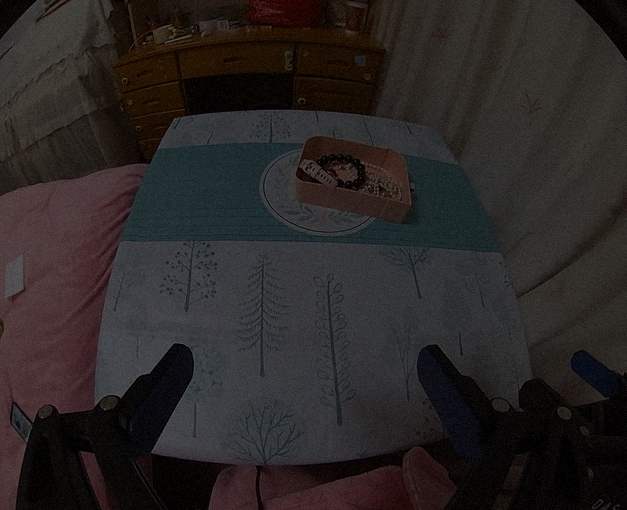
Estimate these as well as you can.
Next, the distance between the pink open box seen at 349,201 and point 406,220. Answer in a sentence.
My estimate is 106 mm.
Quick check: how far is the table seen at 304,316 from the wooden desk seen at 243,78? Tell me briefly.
Roughly 1226 mm.
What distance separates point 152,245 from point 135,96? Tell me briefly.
~1080 mm
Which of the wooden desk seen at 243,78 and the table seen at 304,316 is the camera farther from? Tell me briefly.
Looks like the wooden desk.
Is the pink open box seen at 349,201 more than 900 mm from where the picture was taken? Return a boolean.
False
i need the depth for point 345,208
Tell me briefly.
Approximately 407 mm.
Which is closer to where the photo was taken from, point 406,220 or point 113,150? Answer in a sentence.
Pretty sure it's point 406,220.
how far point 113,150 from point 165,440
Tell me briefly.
About 1399 mm.
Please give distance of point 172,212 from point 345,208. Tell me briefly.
About 277 mm, straight-line.
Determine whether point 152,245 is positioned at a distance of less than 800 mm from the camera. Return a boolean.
True
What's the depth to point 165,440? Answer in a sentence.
Point 165,440 sits about 223 mm away.
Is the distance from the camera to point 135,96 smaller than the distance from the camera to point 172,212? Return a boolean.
False
